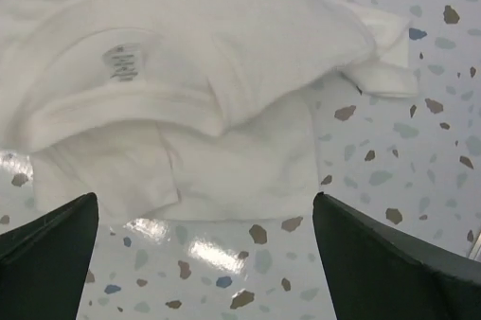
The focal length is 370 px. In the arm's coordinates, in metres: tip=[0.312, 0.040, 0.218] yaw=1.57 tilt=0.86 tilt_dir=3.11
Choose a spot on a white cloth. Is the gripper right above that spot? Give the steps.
White cloth: at (136, 141)
Going straight down, the gripper lands at: (198, 171)
Error right in the picture ≈ -0.059 m
Error up in the picture ≈ 0.028 m
Picture right, in the arm's axes = (cos(yaw), sin(yaw)) = (cos(1.57), sin(1.57)) = (0.001, 1.000)
Picture up, in the arm's axes = (-sin(yaw), cos(yaw)) = (-1.000, 0.001)
Move = error right · picture right + error up · picture up = -0.059 · (0.001, 1.000) + 0.028 · (-1.000, 0.001) = (-0.028, -0.059) m
Target = tip + move = (0.312, 0.040) + (-0.028, -0.059) = (0.284, -0.019) m
Length of the move = √((-0.028)² + (-0.059)²) = 0.065 m
Lined up (within 0.02 m)? 0.065 ≥ 0.02, so no
